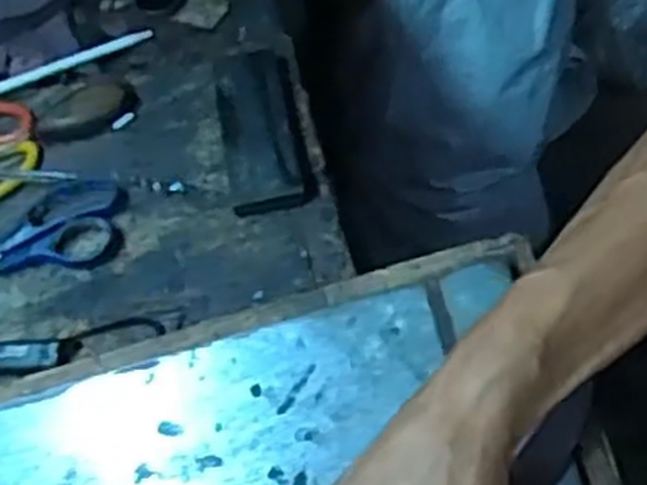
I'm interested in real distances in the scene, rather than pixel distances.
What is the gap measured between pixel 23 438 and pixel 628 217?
38.2 centimetres

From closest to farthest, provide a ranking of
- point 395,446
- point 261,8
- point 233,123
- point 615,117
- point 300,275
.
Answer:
point 395,446 < point 300,275 < point 233,123 < point 261,8 < point 615,117

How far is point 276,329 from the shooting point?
0.580 m

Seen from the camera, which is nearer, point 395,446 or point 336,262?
point 395,446

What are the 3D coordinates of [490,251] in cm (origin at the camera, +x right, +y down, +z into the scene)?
(10.4, 0.6, 57.8)

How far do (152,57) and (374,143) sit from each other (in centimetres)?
54.7

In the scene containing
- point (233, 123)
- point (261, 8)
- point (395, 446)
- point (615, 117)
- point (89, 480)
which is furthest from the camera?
point (615, 117)

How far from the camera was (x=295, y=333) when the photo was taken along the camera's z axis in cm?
57.7

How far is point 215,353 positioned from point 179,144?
0.195 meters

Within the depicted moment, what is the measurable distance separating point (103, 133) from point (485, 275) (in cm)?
32.9

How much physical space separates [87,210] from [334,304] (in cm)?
21.2

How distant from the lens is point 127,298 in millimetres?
651

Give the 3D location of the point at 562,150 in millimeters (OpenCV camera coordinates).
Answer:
(429, -165, 1649)

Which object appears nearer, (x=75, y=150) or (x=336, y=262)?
(x=336, y=262)

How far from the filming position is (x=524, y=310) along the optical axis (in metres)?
0.370

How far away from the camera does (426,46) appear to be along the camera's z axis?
1.252 metres

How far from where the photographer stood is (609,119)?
5.359 feet

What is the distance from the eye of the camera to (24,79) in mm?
791

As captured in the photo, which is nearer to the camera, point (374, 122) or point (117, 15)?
point (117, 15)

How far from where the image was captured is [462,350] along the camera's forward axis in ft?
1.237

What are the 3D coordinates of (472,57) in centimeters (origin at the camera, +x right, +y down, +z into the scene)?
(20.3, -25.1, 125.7)

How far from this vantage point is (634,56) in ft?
5.147

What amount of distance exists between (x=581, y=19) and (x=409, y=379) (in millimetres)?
1152
